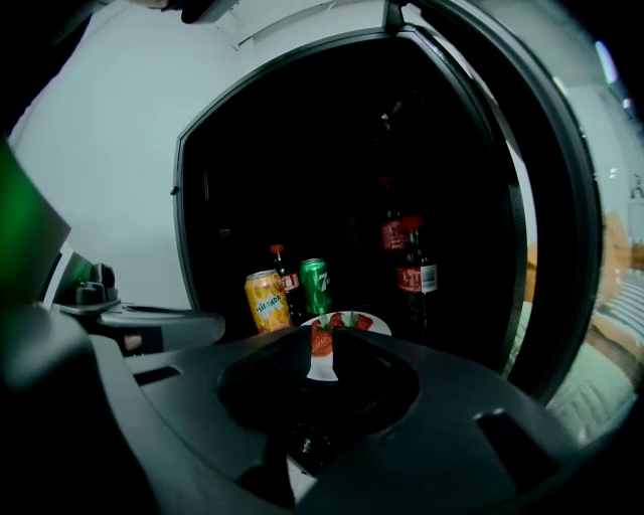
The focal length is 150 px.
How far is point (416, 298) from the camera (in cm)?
17.9
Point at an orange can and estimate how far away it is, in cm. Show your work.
Pixel: (267, 301)
Opposite edges: (249, 305), (285, 296)
Span in the image = sqrt((285 - 249)^2 + (305 - 296)^2) = 37 px
Physical span ≈ 5.8 cm
Distance from the camera = focal length * physical span / span in the image = 150 * 5.8 / 37 = 23.5 cm
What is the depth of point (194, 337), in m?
0.09
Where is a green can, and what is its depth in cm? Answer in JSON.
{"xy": [316, 285], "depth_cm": 30.2}
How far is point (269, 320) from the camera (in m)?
0.22
